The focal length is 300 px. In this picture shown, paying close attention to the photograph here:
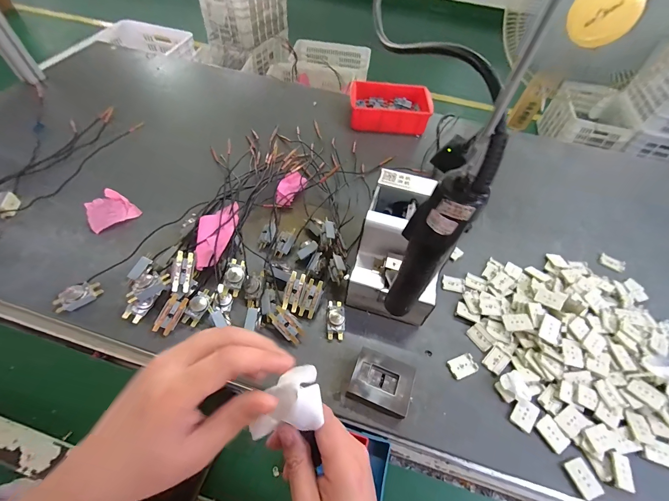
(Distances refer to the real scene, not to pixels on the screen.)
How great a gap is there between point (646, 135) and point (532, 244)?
1649mm

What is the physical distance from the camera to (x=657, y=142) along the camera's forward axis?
1.525 metres

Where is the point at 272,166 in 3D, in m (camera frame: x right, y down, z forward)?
(-0.131, -0.176, 0.635)

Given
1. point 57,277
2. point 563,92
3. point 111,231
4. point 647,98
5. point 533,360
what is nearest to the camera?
point 533,360

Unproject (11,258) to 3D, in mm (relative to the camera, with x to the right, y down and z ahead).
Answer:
(-513, 12, 480)

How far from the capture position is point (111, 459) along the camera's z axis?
181mm

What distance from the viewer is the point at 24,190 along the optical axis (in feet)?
1.873

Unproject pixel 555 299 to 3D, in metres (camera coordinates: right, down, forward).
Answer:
(0.346, 0.077, 0.473)

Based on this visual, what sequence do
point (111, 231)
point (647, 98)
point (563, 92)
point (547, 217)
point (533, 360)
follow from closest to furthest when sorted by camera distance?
point (533, 360)
point (111, 231)
point (547, 217)
point (647, 98)
point (563, 92)

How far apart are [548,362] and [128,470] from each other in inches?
19.56

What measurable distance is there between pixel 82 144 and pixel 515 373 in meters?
0.927

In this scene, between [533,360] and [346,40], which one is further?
[346,40]

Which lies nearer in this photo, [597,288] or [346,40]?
[597,288]

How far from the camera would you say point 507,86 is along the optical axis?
165mm

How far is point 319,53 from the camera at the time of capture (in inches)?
80.61

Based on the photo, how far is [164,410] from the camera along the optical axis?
17.9cm

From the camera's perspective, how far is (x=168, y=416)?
180 mm

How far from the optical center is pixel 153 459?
7.06 inches

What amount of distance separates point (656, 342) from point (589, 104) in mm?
2055

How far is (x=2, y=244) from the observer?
49.2cm

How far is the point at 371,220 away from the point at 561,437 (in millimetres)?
372

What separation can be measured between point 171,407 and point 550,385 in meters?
0.482

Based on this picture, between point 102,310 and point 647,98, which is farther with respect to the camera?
point 647,98
